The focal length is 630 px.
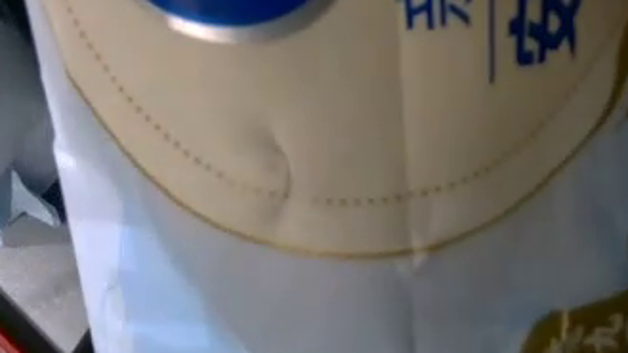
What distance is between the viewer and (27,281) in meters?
0.227

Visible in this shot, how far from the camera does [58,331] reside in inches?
9.00

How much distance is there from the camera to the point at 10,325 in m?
0.228

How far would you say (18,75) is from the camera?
15.8 cm

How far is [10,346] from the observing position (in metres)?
0.229

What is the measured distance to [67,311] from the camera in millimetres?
229
